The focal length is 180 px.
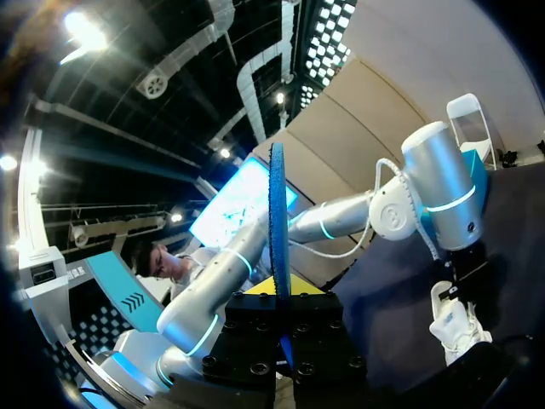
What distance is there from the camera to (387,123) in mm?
2027

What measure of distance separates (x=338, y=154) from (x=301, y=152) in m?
0.512

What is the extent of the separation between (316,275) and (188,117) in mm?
5090

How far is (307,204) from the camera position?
193.1cm

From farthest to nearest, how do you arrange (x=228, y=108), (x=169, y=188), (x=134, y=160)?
(x=169, y=188) > (x=228, y=108) > (x=134, y=160)

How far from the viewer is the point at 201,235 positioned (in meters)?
1.723

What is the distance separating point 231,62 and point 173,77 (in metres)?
1.629

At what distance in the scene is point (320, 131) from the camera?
2206mm

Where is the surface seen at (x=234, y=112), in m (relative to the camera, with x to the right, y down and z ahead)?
(-1.722, -3.346, 5.345)

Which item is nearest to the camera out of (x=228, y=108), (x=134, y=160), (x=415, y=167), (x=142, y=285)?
(x=415, y=167)

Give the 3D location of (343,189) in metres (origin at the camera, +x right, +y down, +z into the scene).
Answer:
(0.751, -0.256, 2.202)

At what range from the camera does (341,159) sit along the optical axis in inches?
88.03

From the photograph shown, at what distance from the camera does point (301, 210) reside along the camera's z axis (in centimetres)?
192.5

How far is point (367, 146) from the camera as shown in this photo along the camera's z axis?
2.182 metres

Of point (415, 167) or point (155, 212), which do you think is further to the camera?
point (155, 212)

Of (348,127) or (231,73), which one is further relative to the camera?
(231,73)

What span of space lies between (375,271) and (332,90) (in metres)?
2.416

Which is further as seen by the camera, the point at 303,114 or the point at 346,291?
the point at 303,114

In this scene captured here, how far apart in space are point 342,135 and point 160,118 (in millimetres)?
4416

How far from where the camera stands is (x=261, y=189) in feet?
5.966

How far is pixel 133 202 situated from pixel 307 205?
17.833 feet

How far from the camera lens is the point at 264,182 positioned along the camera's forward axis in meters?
1.824

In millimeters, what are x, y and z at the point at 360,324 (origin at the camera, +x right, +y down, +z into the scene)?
(283, 429, 528)
